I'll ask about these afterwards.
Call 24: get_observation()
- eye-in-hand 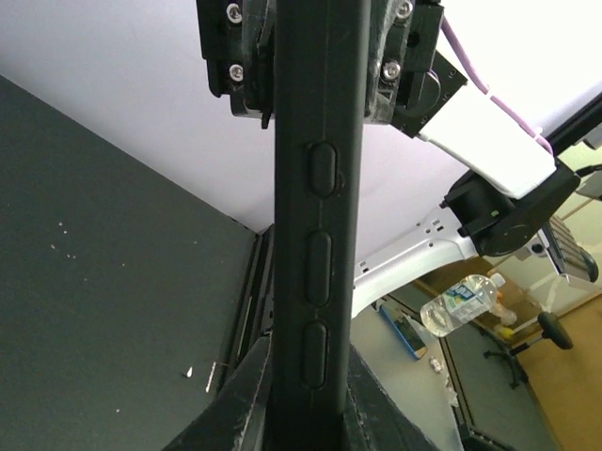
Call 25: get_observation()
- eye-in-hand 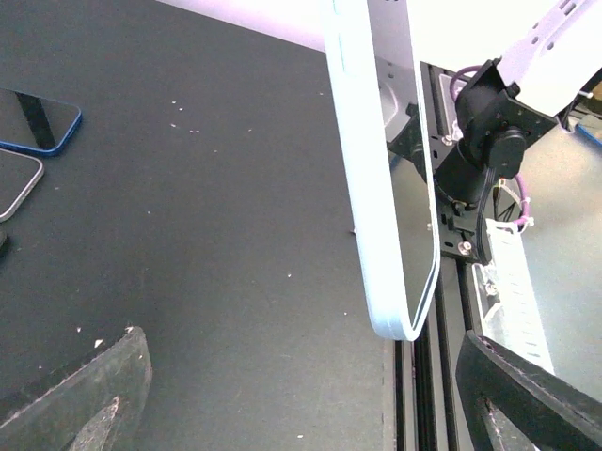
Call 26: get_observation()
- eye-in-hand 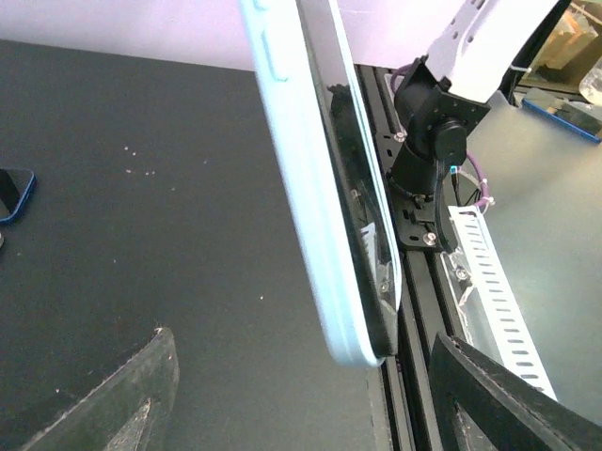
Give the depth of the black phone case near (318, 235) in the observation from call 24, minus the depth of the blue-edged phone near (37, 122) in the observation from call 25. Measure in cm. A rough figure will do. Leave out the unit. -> -31
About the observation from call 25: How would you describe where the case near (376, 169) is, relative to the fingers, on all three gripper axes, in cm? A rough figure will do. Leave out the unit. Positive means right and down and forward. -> [+2, -4, +2]
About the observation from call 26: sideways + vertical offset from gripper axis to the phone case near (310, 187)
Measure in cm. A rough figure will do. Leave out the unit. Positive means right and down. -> [+0, -4]
